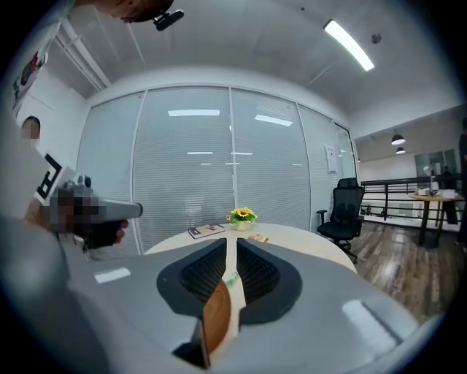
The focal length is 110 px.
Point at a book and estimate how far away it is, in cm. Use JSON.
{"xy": [206, 230], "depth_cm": 74.5}
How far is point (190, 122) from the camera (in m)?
1.064
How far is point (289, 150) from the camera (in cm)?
128.1
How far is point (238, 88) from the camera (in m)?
1.169
